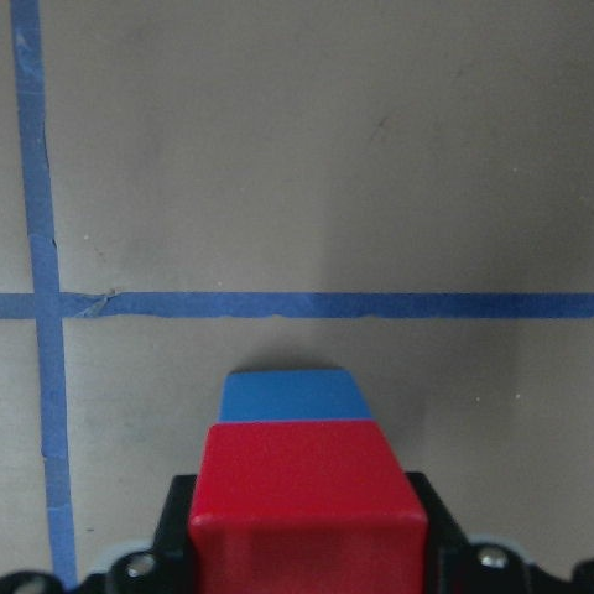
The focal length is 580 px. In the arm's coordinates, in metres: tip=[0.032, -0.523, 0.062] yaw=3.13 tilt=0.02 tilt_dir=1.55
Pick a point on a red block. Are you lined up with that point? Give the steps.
Red block: at (306, 507)
Spot straight below the gripper: (285, 421)
Error right in the picture: about 0.000 m
Error up in the picture: about 0.019 m (as if seen from straight overhead; perspective puts the point's pixel below the landing spot)
Picture right, in the arm's axes = (cos(yaw), sin(yaw)) = (cos(3.13), sin(3.13)) = (-1.000, 0.012)
Picture up, in the arm's axes = (-sin(yaw), cos(yaw)) = (-0.012, -1.000)
Move = error right * picture right + error up * picture up = 0.000 * (-1.000, 0.012) + 0.019 * (-0.012, -1.000) = (0.000, -0.019) m
Goal = tip + move = (0.032, -0.523) + (0.000, -0.019) = (0.032, -0.542) m
Distance to move = sqrt(0.000^2 + (-0.019)^2) = 0.019 m
Lined up (within 0.02 m)? 0.019 < 0.02, so yes
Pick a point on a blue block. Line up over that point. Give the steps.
Blue block: at (314, 395)
Spot straight below the gripper: (285, 421)
Error right in the picture: about 0.009 m
Error up in the picture: about 0.020 m
Picture right, in the arm's axes = (cos(yaw), sin(yaw)) = (cos(3.13), sin(3.13)) = (-1.000, 0.012)
Picture up, in the arm's axes = (-sin(yaw), cos(yaw)) = (-0.012, -1.000)
Move = error right * picture right + error up * picture up = 0.009 * (-1.000, 0.012) + 0.020 * (-0.012, -1.000) = (-0.009, -0.020) m
Goal = tip + move = (0.032, -0.523) + (-0.009, -0.020) = (0.023, -0.543) m
Distance to move = sqrt((-0.009)^2 + (-0.020)^2) = 0.022 m
Lined up before moving (within 0.02 m)? 0.022 >= 0.02, so no
